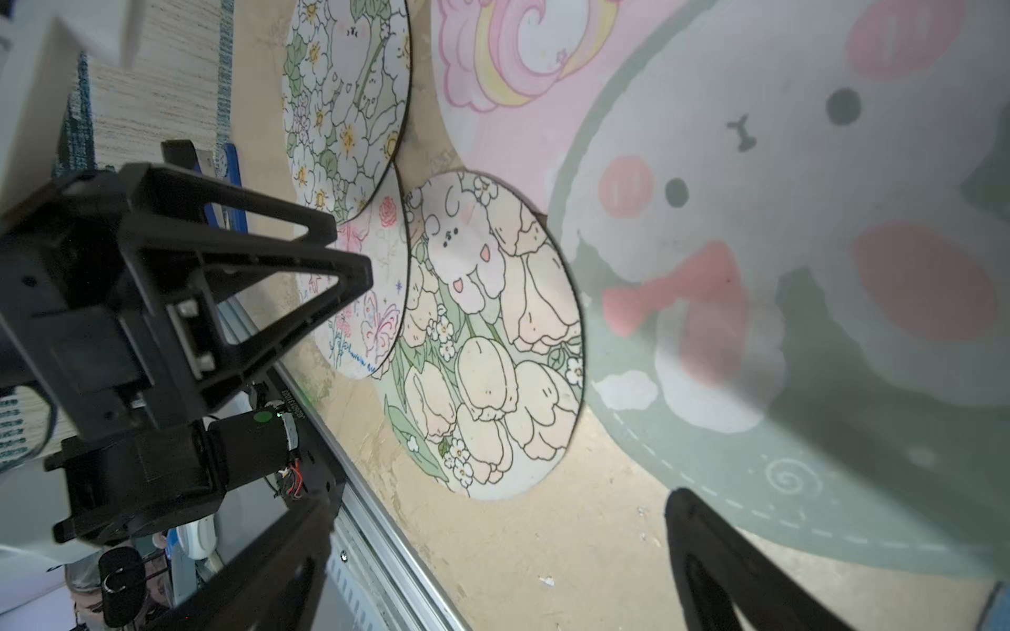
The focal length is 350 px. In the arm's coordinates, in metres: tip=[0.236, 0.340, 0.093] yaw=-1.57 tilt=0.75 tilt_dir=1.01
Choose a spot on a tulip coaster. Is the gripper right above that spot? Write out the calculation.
Tulip coaster: pixel (478, 377)
Where the gripper would land: (611, 422)
Gap right in the picture ≈ -0.080 m
Gap up in the picture ≈ 0.005 m
Picture right, in the arm's axes = (cos(yaw), sin(yaw)) = (cos(-1.57), sin(-1.57)) = (0.001, -1.000)
Picture up, in the arm's axes = (-sin(yaw), cos(yaw)) = (1.000, 0.001)
Move = gap right × picture right + gap up × picture up = -0.080 × (0.001, -1.000) + 0.005 × (1.000, 0.001) = (0.005, 0.080) m
New position = tip + move = (0.236, 0.340) + (0.005, 0.080) = (0.241, 0.420) m
Distance to move = √(0.005² + 0.080²) = 0.080 m
Lined up (within 0.02 m)? 0.080 ≥ 0.02, so no
